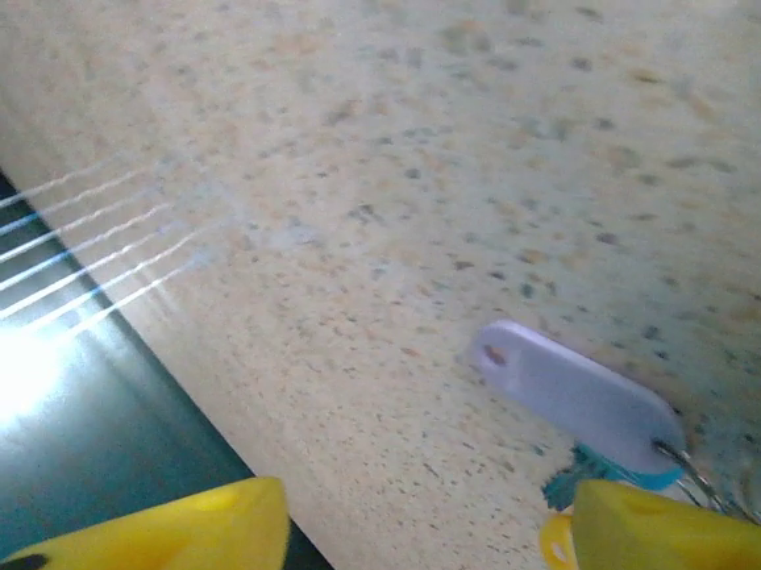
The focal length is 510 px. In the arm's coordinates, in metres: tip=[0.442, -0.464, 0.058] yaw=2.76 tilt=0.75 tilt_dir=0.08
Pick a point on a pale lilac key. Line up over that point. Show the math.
Pale lilac key: at (576, 398)
Where the gripper would land: (535, 382)
Gap right in the picture: about 0.010 m
Gap up in the picture: about 0.002 m
Picture right, in the arm's axes = (cos(yaw), sin(yaw)) = (cos(2.76), sin(2.76)) = (-0.928, 0.372)
Picture up, in the arm's axes = (-sin(yaw), cos(yaw)) = (-0.372, -0.928)
Move = gap right * picture right + gap up * picture up = 0.010 * (-0.928, 0.372) + 0.002 * (-0.372, -0.928) = (-0.010, 0.002) m
New position = tip + move = (0.442, -0.464) + (-0.010, 0.002) = (0.432, -0.462) m
Distance to move = sqrt((-0.010)^2 + 0.002^2) = 0.010 m
Lined up before the move (within 0.02 m)? 0.010 < 0.02, so yes
